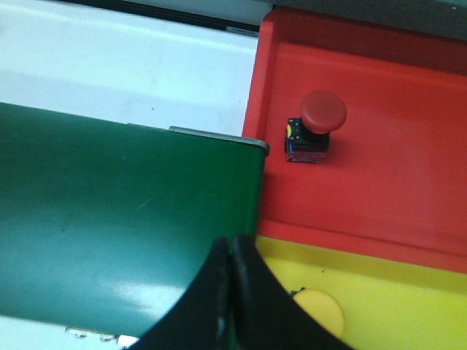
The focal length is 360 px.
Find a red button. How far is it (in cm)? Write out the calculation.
Location: (314, 130)
Opposite edges: (300, 112), (346, 112)
Apparent size = 346 - 300 = 46 px
True size ≈ 3.7 cm
Depth = focal length · true size / apparent size = 360 · 3.7 / 46 = 29.0 cm
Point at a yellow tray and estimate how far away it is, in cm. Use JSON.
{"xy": [393, 291], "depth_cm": 31.2}
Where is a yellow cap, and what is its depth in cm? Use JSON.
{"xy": [319, 310], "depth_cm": 23.1}
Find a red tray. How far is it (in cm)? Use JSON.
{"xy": [409, 182], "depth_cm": 35.5}
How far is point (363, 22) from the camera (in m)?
0.38
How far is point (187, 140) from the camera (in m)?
0.28
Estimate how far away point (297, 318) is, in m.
0.07
